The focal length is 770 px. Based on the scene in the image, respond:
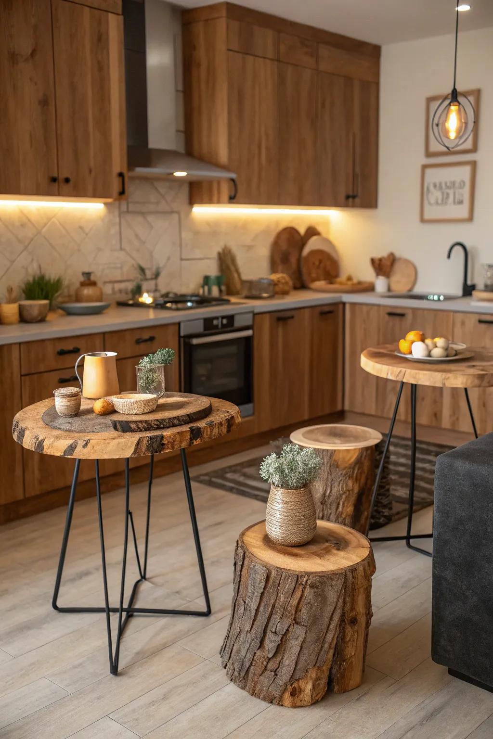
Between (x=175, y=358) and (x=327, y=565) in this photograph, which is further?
(x=175, y=358)

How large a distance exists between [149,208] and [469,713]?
3.56m

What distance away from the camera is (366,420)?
18.5 feet

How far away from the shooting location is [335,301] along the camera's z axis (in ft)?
17.7

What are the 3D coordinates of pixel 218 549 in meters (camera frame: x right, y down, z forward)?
(-0.12, 0.79, 3.38)

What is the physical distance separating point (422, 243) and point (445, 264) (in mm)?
243

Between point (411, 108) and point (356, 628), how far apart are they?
14.4 feet

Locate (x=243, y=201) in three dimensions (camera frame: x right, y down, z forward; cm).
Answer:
(-2, -109, 498)

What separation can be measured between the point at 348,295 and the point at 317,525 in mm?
3166

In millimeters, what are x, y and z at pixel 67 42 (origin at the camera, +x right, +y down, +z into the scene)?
(-900, -1646, 3877)

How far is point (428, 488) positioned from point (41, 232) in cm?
255

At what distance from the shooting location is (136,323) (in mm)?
4016

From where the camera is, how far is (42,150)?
12.6 feet

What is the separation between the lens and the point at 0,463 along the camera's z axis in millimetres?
3527

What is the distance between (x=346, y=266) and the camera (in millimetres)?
6148

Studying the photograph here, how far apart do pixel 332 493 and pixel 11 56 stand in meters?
2.52

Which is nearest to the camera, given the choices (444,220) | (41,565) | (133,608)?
(133,608)

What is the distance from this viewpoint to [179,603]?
9.46ft

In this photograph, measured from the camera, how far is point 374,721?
2.18 metres

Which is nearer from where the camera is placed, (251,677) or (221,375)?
(251,677)

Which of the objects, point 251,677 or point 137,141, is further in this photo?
point 137,141

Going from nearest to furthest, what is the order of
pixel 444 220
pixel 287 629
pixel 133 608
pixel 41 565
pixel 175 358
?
pixel 287 629 < pixel 133 608 < pixel 41 565 < pixel 175 358 < pixel 444 220

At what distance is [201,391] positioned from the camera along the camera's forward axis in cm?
449
